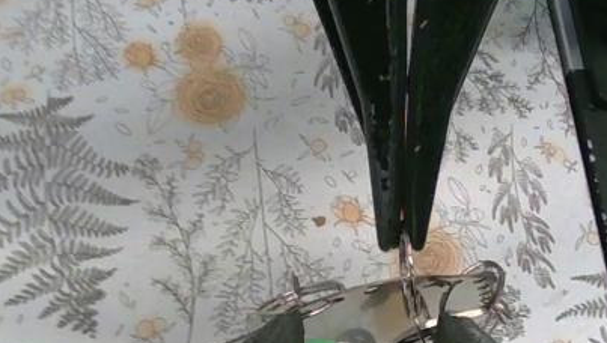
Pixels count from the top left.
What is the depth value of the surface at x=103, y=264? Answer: Approximately 37.9 centimetres.
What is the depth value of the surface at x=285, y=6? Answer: Approximately 46.2 centimetres.
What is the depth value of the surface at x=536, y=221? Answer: Approximately 38.4 centimetres.
